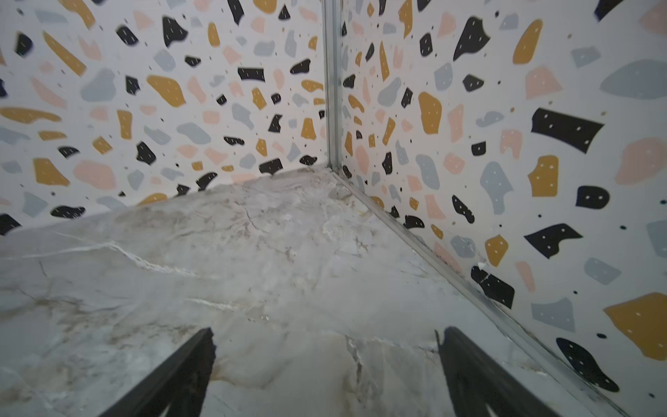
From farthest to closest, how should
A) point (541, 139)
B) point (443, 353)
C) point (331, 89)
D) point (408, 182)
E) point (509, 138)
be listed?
1. point (331, 89)
2. point (408, 182)
3. point (509, 138)
4. point (541, 139)
5. point (443, 353)

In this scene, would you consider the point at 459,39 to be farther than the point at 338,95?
No

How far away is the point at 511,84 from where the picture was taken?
252 millimetres

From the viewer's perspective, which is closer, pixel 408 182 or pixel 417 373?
pixel 417 373

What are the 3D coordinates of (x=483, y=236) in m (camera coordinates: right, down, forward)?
(0.207, 0.037, 0.311)

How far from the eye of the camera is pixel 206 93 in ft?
1.537

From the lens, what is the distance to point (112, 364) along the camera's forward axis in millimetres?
223

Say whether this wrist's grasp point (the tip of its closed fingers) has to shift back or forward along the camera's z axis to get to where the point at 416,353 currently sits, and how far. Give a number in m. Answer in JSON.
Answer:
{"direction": "forward", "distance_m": 0.127}

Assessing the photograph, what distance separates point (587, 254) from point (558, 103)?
0.138 meters

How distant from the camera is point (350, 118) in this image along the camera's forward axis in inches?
21.45

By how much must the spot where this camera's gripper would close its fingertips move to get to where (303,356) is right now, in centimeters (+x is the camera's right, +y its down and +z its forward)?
(-2.2, 8.3, 12.8)

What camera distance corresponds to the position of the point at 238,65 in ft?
1.543

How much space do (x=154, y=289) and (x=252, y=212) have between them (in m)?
0.176

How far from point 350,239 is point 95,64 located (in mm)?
499

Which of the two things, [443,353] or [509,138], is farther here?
[509,138]

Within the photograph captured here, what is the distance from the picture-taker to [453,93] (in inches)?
12.26

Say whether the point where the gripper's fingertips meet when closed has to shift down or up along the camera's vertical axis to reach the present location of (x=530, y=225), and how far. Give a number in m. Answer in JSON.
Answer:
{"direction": "up", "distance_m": 0.030}

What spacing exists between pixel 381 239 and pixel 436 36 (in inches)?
10.71

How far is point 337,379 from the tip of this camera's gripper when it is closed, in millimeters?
145

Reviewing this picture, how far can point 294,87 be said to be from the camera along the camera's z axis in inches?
20.90

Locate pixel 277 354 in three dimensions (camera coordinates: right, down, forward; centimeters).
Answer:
(-4.8, 13.3, 22.5)

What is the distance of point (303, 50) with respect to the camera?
50.5 cm

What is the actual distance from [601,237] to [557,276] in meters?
0.054

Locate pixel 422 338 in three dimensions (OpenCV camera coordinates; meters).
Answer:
(0.093, 0.123, 0.232)

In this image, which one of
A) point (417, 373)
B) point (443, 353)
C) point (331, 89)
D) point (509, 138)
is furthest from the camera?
point (331, 89)

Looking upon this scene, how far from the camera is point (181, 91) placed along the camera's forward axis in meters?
0.451

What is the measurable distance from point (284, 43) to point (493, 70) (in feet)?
1.294
